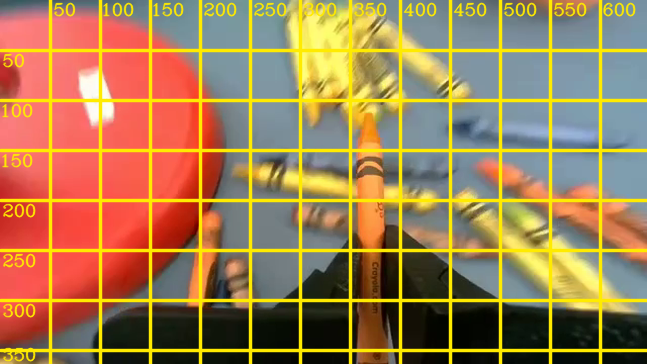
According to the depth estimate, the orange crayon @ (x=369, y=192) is 10 cm from the camera.
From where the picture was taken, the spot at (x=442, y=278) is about 7 cm away.
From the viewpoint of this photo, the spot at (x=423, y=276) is 7 cm away.
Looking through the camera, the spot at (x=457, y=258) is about 14 cm away.
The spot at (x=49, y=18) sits 15 cm from the camera.
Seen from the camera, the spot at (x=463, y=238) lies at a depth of 14 cm.
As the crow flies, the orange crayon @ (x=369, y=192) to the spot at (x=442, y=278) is 4 cm.
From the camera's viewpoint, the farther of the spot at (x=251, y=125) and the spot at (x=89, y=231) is the spot at (x=251, y=125).
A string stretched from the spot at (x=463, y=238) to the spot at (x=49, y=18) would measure 22 cm.
